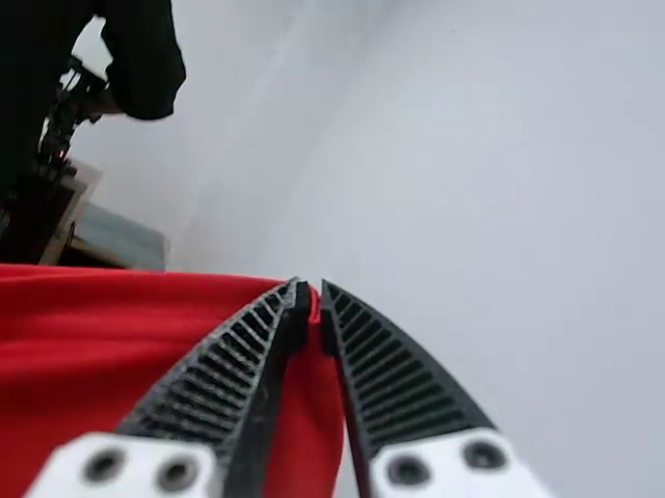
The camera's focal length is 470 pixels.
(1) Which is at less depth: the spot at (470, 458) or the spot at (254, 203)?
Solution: The spot at (470, 458).
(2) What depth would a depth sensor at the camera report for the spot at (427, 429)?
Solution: 8.5 centimeters.
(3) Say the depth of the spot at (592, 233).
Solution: 55.9 centimeters.
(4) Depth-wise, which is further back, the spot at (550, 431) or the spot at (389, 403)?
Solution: The spot at (550, 431).
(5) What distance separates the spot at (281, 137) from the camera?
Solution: 145.7 centimeters.
